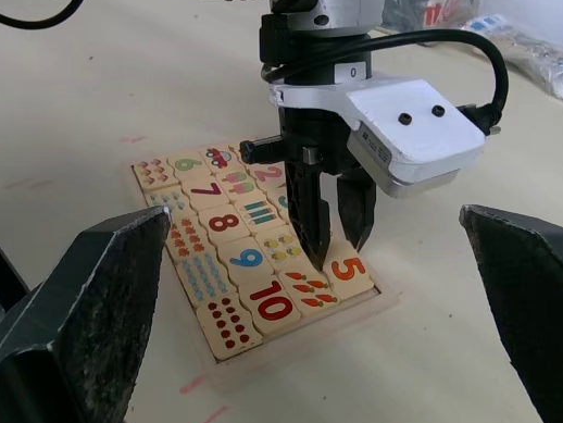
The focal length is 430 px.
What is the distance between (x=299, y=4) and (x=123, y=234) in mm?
154

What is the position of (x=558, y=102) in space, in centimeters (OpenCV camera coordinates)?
(34.3, -13.5, 51.8)

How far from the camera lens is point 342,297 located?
267mm

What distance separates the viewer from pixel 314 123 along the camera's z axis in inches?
8.76

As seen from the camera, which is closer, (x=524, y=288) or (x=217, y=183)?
(x=524, y=288)

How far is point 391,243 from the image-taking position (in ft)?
1.009

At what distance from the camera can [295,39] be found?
207mm

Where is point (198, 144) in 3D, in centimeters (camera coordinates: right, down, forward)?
(-7.4, -6.0, 37.5)

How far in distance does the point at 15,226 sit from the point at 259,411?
204 mm

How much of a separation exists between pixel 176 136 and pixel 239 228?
5.15 inches

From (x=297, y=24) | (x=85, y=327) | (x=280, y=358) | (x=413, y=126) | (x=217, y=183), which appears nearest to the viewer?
(x=85, y=327)

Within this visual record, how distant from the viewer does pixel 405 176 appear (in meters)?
0.170

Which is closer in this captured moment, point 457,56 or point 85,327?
point 85,327

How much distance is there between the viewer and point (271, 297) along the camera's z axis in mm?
260

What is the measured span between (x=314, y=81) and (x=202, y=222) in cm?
13.5

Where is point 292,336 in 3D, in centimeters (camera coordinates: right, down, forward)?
(0.6, 7.1, 24.5)

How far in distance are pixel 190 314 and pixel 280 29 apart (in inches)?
6.44

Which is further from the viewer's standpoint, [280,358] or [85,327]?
[280,358]

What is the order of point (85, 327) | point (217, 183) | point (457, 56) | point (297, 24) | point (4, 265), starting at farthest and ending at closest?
point (457, 56) > point (217, 183) > point (4, 265) > point (297, 24) > point (85, 327)

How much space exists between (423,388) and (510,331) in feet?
0.546

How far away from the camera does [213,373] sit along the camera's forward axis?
22.5 centimetres

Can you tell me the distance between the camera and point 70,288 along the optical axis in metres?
0.063

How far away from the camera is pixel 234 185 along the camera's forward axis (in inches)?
13.09
